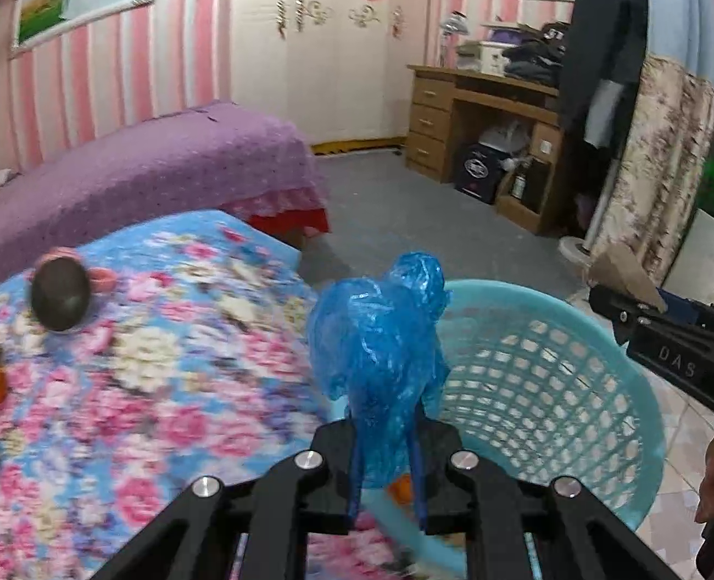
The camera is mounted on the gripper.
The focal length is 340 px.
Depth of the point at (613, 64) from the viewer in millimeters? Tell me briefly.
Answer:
From the lens, the point at (613, 64) is about 773 millimetres away.
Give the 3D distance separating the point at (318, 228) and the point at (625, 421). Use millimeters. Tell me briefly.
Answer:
The straight-line distance between the point at (318, 228) and the point at (625, 421) is 1039 millimetres.
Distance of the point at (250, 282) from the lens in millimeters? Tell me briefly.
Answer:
Relative to the camera, the point at (250, 282) sits at a depth of 323 millimetres.
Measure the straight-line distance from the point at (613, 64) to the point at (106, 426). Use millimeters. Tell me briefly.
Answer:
The distance separating the point at (613, 64) and the point at (106, 426) is roughly 1588 millimetres.
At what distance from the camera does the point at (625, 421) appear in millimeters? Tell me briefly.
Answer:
Relative to the camera, the point at (625, 421) sits at a depth of 196 millimetres.
